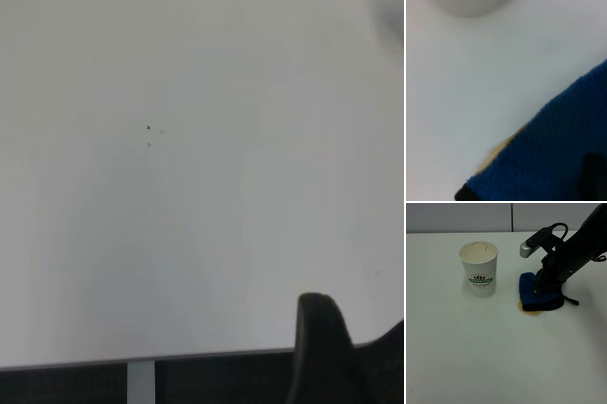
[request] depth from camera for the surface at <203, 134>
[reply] About 22.1 in.
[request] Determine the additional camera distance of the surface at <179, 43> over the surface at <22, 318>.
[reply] About 5.7 in.
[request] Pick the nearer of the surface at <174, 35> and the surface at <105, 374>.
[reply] The surface at <174, 35>.
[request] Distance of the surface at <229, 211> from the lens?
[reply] About 20.5 in.
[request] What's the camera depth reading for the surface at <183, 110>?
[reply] About 22.7 in.
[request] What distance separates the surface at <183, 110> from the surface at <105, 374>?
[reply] About 36.8 in.
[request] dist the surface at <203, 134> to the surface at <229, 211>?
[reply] About 3.7 in.
